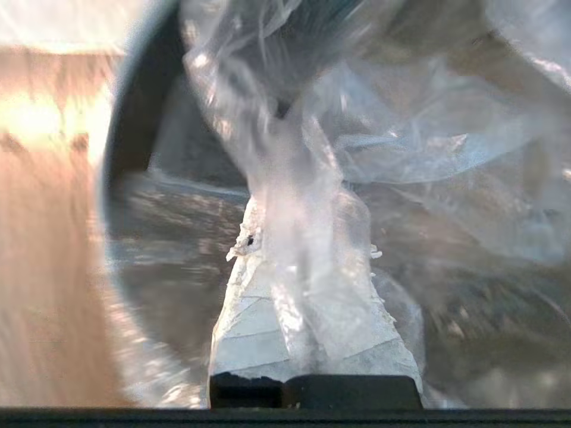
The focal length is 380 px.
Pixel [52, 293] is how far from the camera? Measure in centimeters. It's 60.0 centimeters away.
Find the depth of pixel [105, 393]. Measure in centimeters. 61.7 centimeters from the camera.
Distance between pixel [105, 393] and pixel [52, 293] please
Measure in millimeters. It's about 190 millimeters.
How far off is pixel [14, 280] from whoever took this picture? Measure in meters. Estimated at 0.625 meters.
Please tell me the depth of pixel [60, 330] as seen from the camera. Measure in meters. 0.616 meters, roughly.
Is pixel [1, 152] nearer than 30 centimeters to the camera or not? No.
